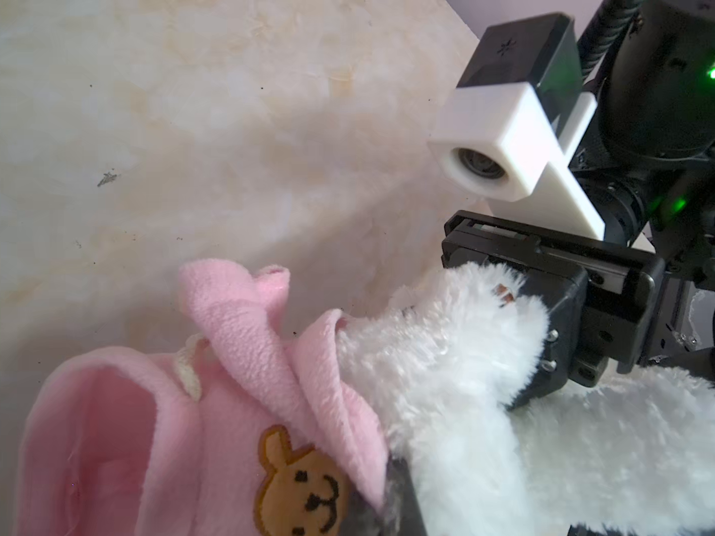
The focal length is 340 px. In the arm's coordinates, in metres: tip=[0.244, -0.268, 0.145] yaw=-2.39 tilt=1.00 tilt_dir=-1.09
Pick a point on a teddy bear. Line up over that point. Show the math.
Teddy bear: at (639, 457)
Going straight down, the gripper lands at: (285, 480)
Error right in the picture ≈ 0.104 m
Error up in the picture ≈ 0.007 m
Picture right, in the arm's axes = (cos(yaw), sin(yaw)) = (cos(-2.39), sin(-2.39)) = (-0.731, -0.683)
Picture up, in the arm's axes = (-sin(yaw), cos(yaw)) = (0.683, -0.731)
Move = error right × picture right + error up × picture up = 0.104 × (-0.731, -0.683) + 0.007 × (0.683, -0.731) = (-0.071, -0.076) m
Target = tip + move = (0.244, -0.268) + (-0.071, -0.076) = (0.173, -0.344) m
Length of the move = √((-0.071)² + (-0.076)²) = 0.104 m
Lined up already (within 0.02 m)? 0.104 ≥ 0.02, so no
